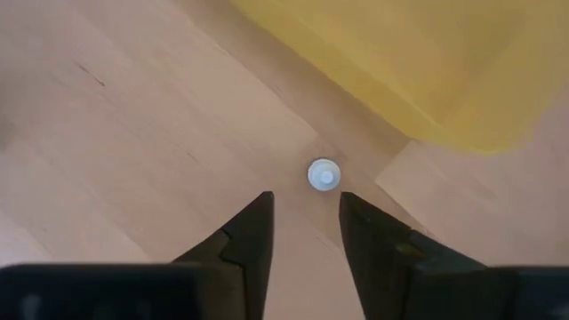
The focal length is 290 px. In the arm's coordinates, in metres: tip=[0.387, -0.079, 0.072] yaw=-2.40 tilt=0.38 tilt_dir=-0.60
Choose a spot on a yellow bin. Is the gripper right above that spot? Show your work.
Yellow bin: pixel (453, 65)
Where the gripper would land: (312, 191)
Offset right in the picture: about 0.091 m
Offset up in the picture: about 0.082 m
Picture right, in the arm's axes = (cos(yaw), sin(yaw)) = (cos(-2.40), sin(-2.40)) = (-0.737, -0.675)
Picture up, in the arm's axes = (-sin(yaw), cos(yaw)) = (0.675, -0.737)
Move = offset right * picture right + offset up * picture up = 0.091 * (-0.737, -0.675) + 0.082 * (0.675, -0.737) = (-0.012, -0.122) m
New position = tip + move = (0.387, -0.079) + (-0.012, -0.122) = (0.375, -0.201) m
Length of the move = sqrt((-0.012)^2 + (-0.122)^2) = 0.123 m
Lined up (within 0.02 m)? 0.123 >= 0.02, so no
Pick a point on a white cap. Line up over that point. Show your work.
White cap: pixel (324, 173)
Where the gripper would land: (312, 191)
Offset right in the picture: about 0.008 m
Offset up in the picture: about 0.012 m
Picture right, in the arm's axes = (cos(yaw), sin(yaw)) = (cos(-2.40), sin(-2.40)) = (-0.737, -0.675)
Picture up, in the arm's axes = (-sin(yaw), cos(yaw)) = (0.675, -0.737)
Move = offset right * picture right + offset up * picture up = 0.008 * (-0.737, -0.675) + 0.012 * (0.675, -0.737) = (0.002, -0.014) m
New position = tip + move = (0.387, -0.079) + (0.002, -0.014) = (0.389, -0.093) m
Length of the move = sqrt(0.002^2 + (-0.014)^2) = 0.014 m
Already lined up (within 0.02 m)? 0.014 < 0.02, so yes
